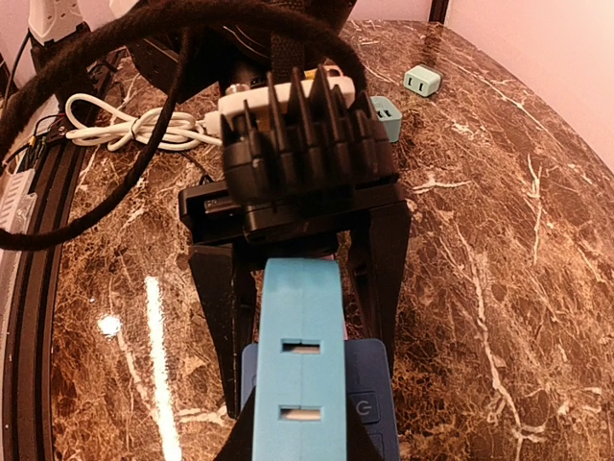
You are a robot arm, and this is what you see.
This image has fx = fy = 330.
Estimate how far the spot at pixel (231, 320) lies from the spot at pixel (127, 361) in the physical scene. -> Approx. 5.3 inches.
10 inches: is the spot at pixel (417, 370) farther than that from the camera? -> No.
The spot at pixel (475, 384) is how far from the camera? -> Approx. 7.5 inches.
The spot at pixel (231, 320) and the spot at pixel (201, 370): which of them is farther from the lens? -> The spot at pixel (201, 370).
How far is the spot at pixel (503, 396) from me, looking through this camera? -> Approx. 7.2 inches.
what's the real distance the spot at pixel (417, 370) to the spot at pixel (503, 396) -> Approx. 2.8 inches.
Give the 3D distance separating the spot at pixel (201, 370) and the spot at pixel (149, 75). -> Approx. 8.0 inches.
How far does the spot at pixel (127, 361) lie from the point of view of this shot? -> Approx. 8.1 inches.
